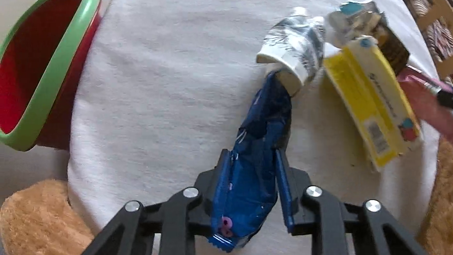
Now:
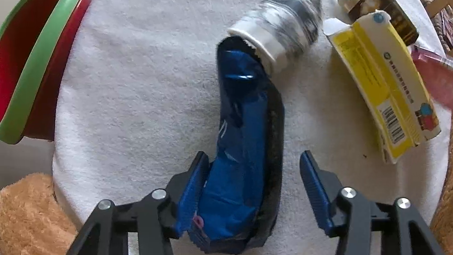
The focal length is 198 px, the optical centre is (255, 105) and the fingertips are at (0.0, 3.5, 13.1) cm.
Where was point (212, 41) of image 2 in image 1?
[218, 65]
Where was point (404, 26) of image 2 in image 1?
[394, 47]
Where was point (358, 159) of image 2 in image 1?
[346, 168]
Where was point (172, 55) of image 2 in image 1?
[182, 76]
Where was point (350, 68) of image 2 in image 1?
[338, 87]
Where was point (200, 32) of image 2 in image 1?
[207, 55]
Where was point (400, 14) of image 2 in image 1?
[392, 36]
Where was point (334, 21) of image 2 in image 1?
[327, 45]
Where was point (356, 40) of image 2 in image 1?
[344, 62]
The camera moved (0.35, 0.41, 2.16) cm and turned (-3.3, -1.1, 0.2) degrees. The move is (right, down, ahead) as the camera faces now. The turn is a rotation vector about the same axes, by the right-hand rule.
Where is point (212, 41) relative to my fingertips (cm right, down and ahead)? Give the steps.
Match in image 1: (218, 65)
Lens distortion: too large to triangulate
Estimated depth: about 14.7 cm
Right of the camera: about -3.4 cm
Down from the camera: about -5.0 cm
From the fingertips = (right, down, depth) - fingertips = (-3.4, -5.0, 14.7) - (0.0, 3.5, 13.1) = (-3.4, -8.5, 1.6) cm
Between the fingers? no
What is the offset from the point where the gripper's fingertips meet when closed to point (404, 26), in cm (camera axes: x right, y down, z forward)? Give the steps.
Match in image 1: (394, 47)
Lens distortion: too large to triangulate
Estimated depth: about 13.6 cm
Right of the camera: about 14.2 cm
Down from the camera: about -7.5 cm
From the fingertips = (right, down, depth) - fingertips = (14.2, -7.5, 13.6) - (0.0, 3.5, 13.1) = (14.2, -11.0, 0.5) cm
Between the fingers? no
